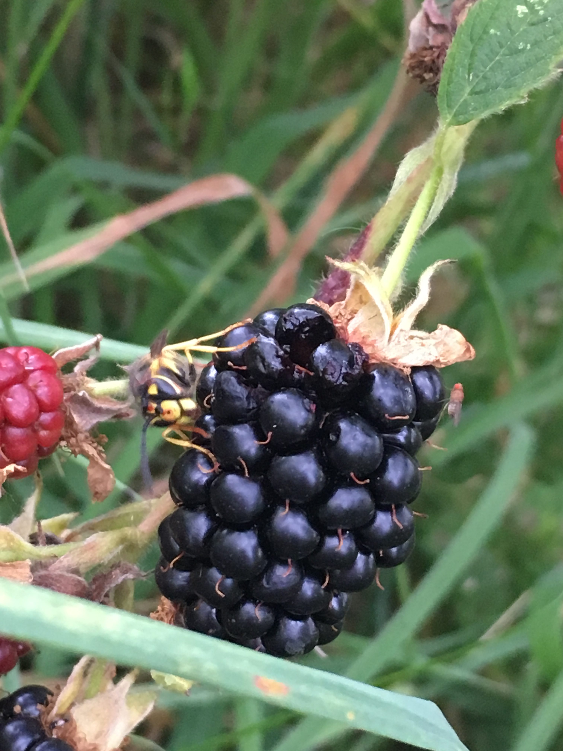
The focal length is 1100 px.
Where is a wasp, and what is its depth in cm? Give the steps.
Location: (171, 389)
Edges: (146, 483), (183, 342)
Size in the image = sqrt((183 - 146)^2 + (483 - 342)^2) = 146 px
Physical size ≈ 1.1 cm
Depth = focal length * physical size / size in the image = 1100 * 1.1 / 146 = 8.3 cm
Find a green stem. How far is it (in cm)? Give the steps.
Location: (411, 228)
Edges: (386, 293), (440, 139)
Size in the image = sqrt((440 - 386)^2 + (293 - 139)^2) = 163 px
Physical size ≈ 1.3 cm
Depth = focal length * physical size / size in the image = 1100 * 1.3 / 163 = 8.8 cm
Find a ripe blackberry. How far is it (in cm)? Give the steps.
Location: (294, 481)
Edges: (237, 643), (339, 327)
Size in the image = sqrt((339 - 237)^2 + (643 - 327)^2) = 332 px
Physical size ≈ 2.4 cm
Depth = focal length * physical size / size in the image = 1100 * 2.4 / 332 = 8.0 cm
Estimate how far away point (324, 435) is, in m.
0.080
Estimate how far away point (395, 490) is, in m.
0.079
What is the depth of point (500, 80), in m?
0.084
